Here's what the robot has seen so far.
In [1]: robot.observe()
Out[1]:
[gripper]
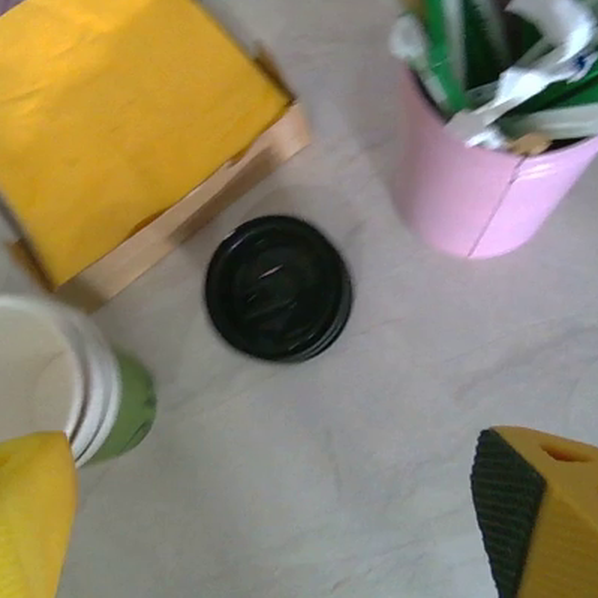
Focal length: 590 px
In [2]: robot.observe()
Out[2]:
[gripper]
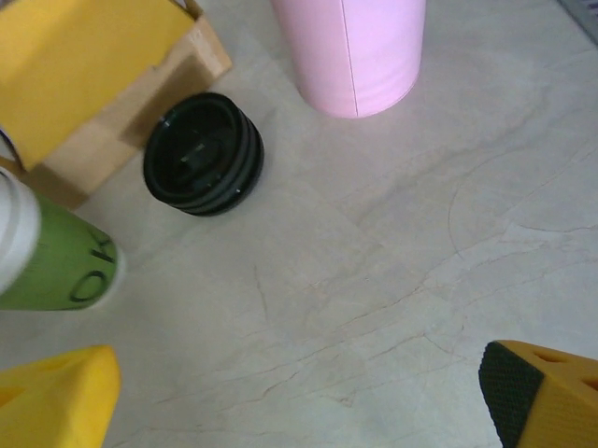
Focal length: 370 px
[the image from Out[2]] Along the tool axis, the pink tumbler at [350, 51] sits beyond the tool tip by 7.4 inches.
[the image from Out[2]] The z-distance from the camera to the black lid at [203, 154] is 11.2 inches.
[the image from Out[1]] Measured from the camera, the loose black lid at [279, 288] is 14.6 inches away.
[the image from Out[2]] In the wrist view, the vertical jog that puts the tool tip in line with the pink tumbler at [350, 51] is 2.7 inches up.
